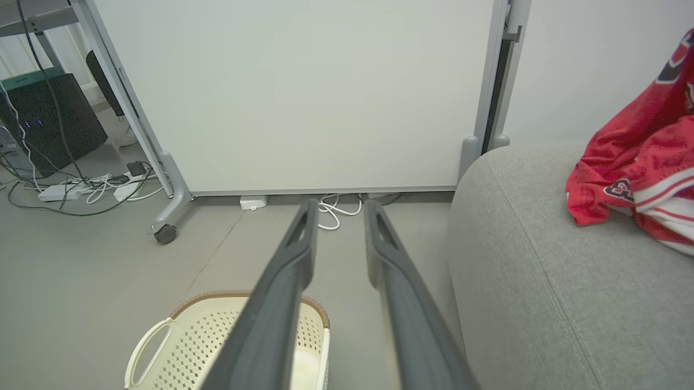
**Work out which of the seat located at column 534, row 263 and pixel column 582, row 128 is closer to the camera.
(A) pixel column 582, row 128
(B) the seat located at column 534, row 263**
(B) the seat located at column 534, row 263

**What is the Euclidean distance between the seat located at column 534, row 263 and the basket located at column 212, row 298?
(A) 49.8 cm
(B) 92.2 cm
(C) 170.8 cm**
(A) 49.8 cm

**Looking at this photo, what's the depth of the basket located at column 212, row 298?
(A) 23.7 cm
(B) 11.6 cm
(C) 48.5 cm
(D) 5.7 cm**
(C) 48.5 cm

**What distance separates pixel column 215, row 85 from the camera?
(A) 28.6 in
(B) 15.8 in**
(A) 28.6 in

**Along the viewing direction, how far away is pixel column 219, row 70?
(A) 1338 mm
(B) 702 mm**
(B) 702 mm

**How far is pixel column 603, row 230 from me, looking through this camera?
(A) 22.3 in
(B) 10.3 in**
(B) 10.3 in

